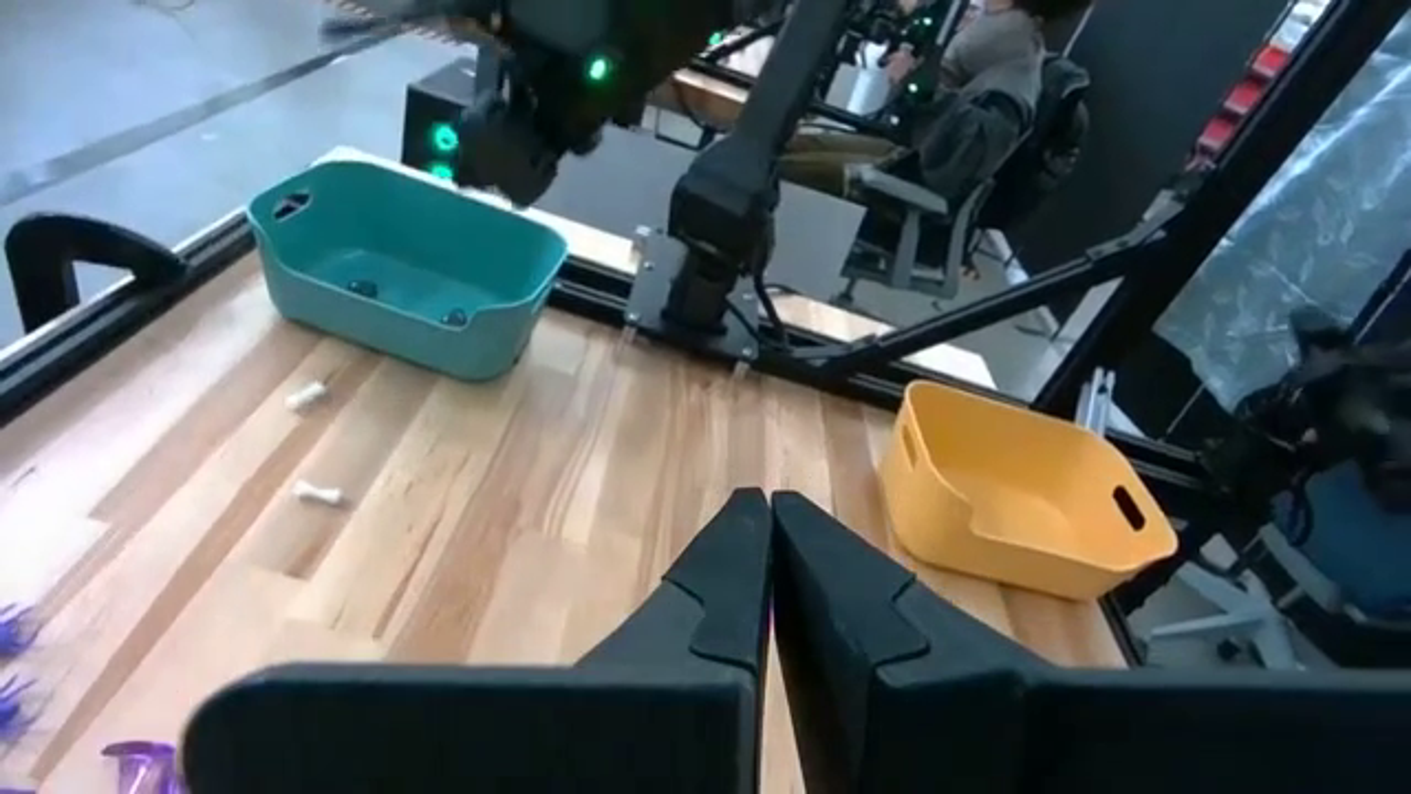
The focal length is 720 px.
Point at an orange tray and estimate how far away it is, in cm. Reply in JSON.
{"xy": [1021, 506], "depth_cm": 62.8}
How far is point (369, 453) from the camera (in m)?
0.451
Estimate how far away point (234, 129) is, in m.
2.513
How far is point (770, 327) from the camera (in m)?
0.700
